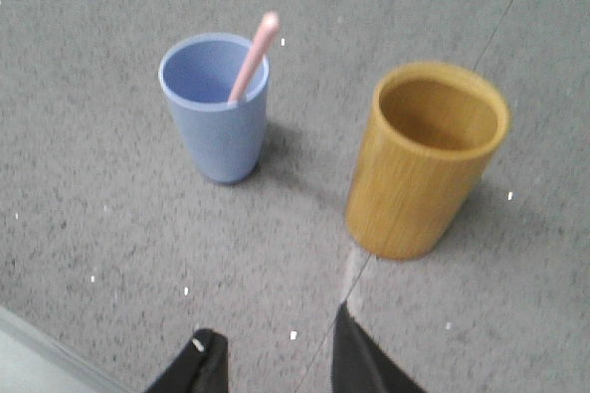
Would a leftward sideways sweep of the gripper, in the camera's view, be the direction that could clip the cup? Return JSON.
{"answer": "yes"}
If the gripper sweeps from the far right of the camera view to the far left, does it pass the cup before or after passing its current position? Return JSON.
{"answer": "after"}
